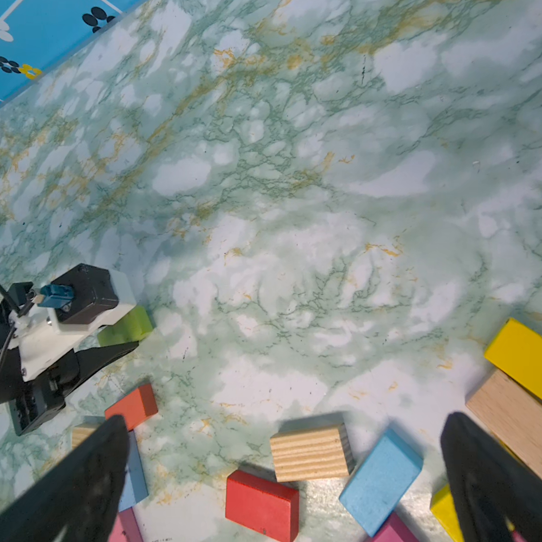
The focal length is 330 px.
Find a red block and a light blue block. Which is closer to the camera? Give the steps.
Red block: pixel (260, 501), depth ≈ 24.4 cm
Light blue block: pixel (383, 477), depth ≈ 21.1 cm
Depths: 21.1 < 24.4
Answer: light blue block
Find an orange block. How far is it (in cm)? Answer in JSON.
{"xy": [137, 408], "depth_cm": 31.2}
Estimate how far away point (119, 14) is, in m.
0.483
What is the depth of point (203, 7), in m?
0.370
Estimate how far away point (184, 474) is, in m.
0.294
